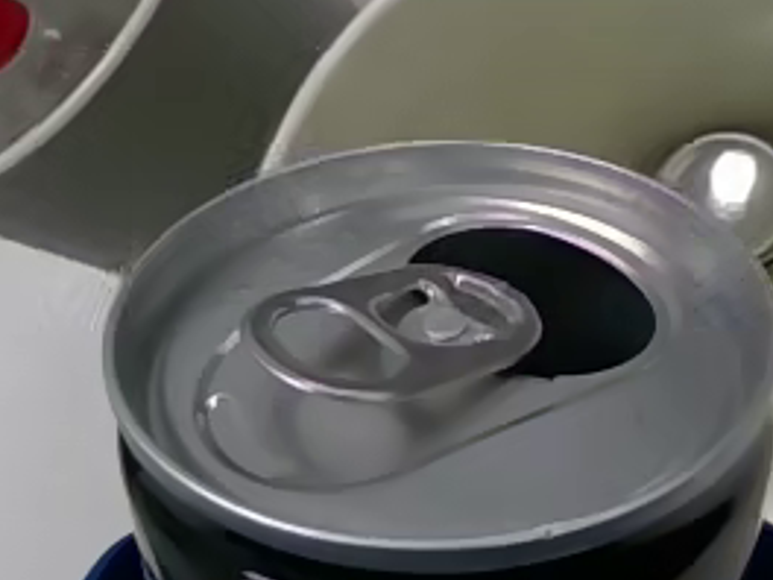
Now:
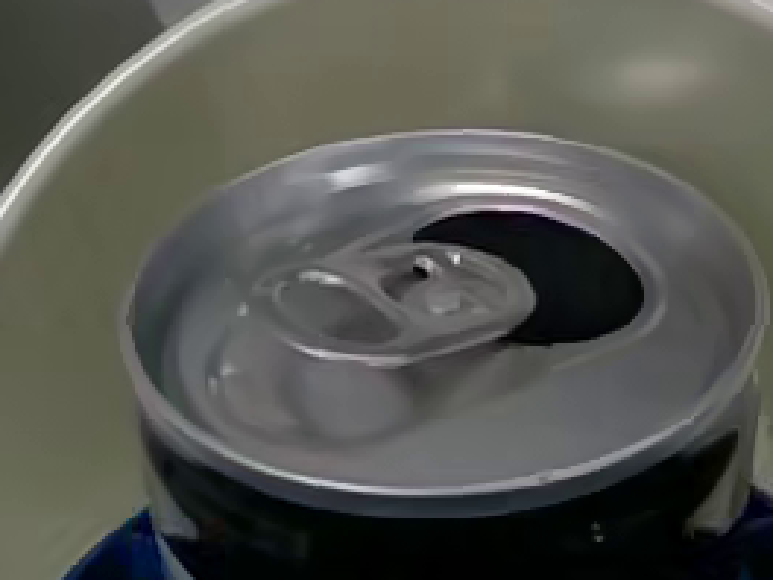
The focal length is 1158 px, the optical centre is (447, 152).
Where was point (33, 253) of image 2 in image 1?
[310, 154]
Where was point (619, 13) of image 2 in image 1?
out of view
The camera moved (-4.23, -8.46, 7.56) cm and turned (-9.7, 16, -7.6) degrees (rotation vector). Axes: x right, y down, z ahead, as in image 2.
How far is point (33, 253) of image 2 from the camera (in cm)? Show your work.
Same point in image 1: (310, 154)
Lens distortion: small
Without the rotation = (310, 154) rotated by (9.7, -16, 7.6) degrees = (-29, -95)
Disparity in y = -95 - 253 = -348 px
Pixels from centre = -95 - 152 = -247 px
Depth = (focal length × move down - pixels from centre × move ahead) / disparity = (1158 × (-8.46) - (-247) × 7.56) / (-348) = (-9796.68 - (-1867.32)) / (-348) = -7929.36 / (-348) = 22.8 cm
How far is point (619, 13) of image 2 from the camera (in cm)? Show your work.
Same point in image 1: out of view, so can't triangulate
Depth by eye ≈ 22.6 cm
